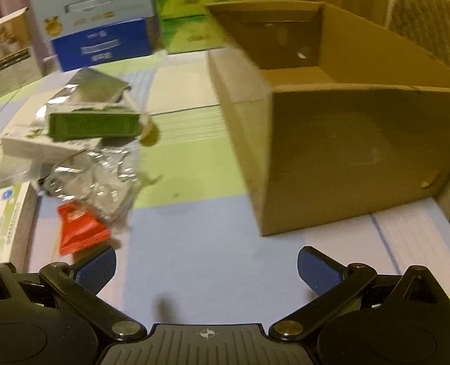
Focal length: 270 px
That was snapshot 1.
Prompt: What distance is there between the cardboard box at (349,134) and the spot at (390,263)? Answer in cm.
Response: 13.1 centimetres.

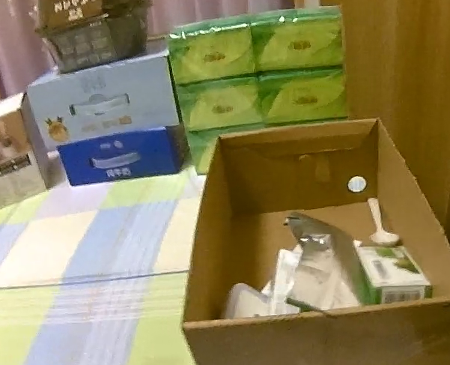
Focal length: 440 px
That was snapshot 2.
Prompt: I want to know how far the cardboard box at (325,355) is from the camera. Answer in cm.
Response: 30.5 centimetres.

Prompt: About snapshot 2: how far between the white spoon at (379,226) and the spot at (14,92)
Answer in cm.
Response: 162.8 centimetres.

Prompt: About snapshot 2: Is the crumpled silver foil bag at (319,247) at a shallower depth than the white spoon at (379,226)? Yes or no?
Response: Yes.

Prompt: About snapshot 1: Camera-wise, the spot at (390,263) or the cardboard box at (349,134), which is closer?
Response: The cardboard box at (349,134).

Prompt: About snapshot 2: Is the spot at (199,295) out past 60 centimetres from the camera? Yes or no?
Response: No.

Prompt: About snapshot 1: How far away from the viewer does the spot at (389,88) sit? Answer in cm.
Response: 13.6 centimetres.

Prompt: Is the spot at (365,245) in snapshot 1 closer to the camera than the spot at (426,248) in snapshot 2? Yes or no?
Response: Yes.

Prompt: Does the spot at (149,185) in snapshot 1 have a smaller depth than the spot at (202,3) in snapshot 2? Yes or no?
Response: Yes.

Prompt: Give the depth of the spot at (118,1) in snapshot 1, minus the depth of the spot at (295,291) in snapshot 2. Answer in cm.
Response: 5.9 centimetres.

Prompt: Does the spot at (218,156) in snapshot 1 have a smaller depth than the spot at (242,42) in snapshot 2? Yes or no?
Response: Yes.

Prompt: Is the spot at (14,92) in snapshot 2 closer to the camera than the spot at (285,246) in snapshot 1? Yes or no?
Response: No.

